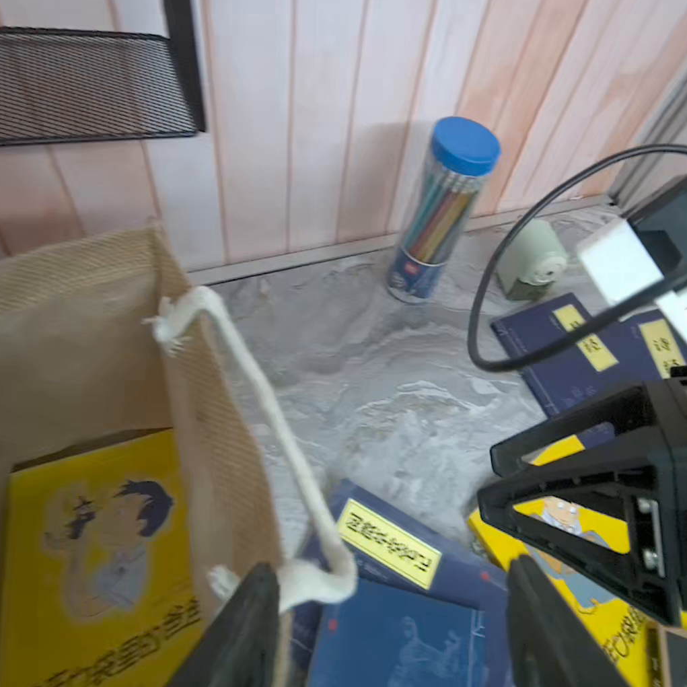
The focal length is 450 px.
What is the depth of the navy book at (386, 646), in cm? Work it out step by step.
Real size ≈ 13.0 cm
Edges: (315, 646), (485, 646)
Size in the image = 485 - 315 = 170 px
Distance from the camera = focal length * real size / size in the image = 450 * 13.0 / 170 = 34.4 cm
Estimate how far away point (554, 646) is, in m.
0.067
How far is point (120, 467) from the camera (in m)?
0.372
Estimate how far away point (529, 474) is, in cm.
20.8
